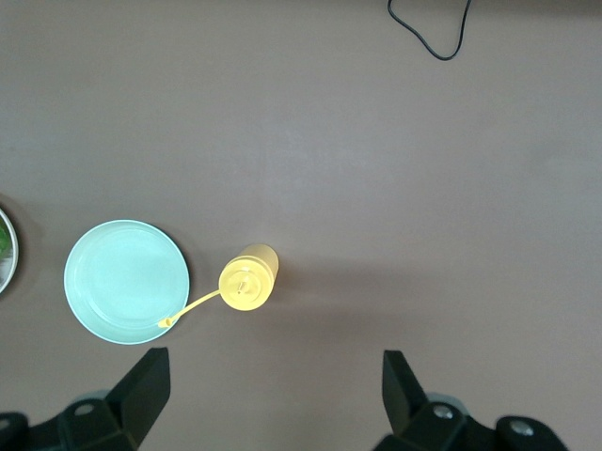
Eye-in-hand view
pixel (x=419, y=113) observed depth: 57.0 cm.
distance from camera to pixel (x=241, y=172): 57.9 cm.
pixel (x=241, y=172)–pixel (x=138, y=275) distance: 23.5 cm.
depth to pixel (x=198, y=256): 58.9 cm.
